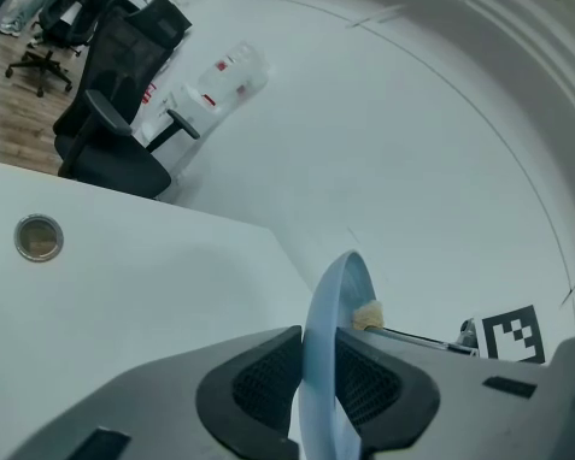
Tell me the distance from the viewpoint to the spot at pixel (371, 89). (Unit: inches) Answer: Estimated at 32.8 in.
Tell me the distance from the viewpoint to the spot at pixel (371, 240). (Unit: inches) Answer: Estimated at 30.6 in.
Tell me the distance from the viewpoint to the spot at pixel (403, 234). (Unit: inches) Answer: Estimated at 28.8 in.
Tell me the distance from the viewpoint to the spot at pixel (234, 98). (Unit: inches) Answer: Estimated at 42.8 in.
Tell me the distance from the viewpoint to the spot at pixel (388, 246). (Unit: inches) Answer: Estimated at 29.5 in.
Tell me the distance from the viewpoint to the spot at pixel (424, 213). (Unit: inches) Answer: Estimated at 27.7 in.
